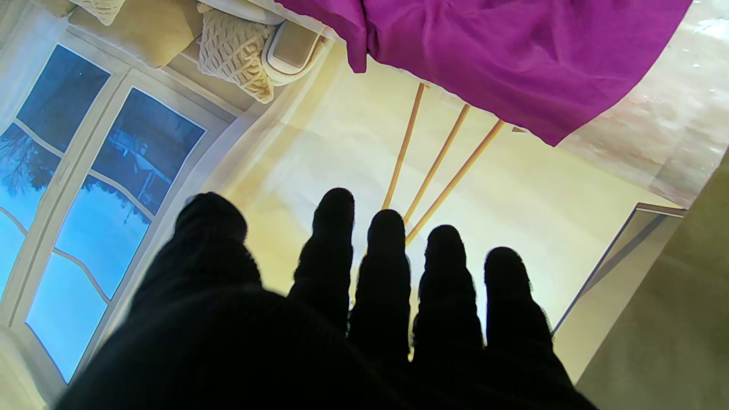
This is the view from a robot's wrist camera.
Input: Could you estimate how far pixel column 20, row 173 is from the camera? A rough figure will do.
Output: 0.74 metres
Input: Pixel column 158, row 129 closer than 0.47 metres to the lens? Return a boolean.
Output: false
